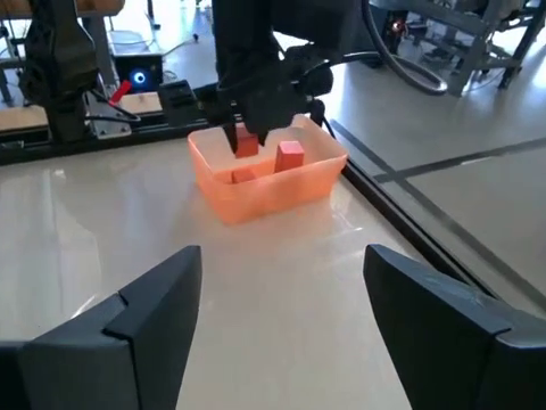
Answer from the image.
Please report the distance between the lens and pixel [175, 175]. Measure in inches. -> That's 20.2 in.
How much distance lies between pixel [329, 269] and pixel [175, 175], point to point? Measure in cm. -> Roughly 25.1 cm in a straight line.
